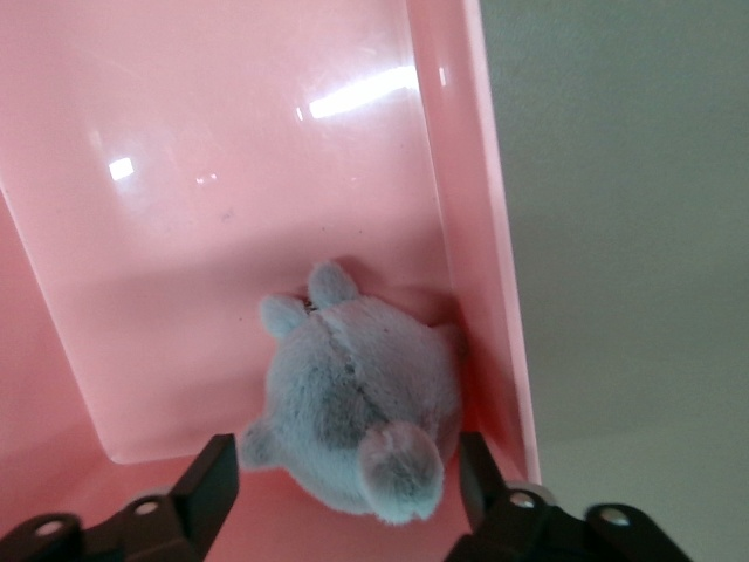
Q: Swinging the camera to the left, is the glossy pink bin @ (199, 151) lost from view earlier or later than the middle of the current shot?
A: later
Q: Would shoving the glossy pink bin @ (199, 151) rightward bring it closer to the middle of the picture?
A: yes
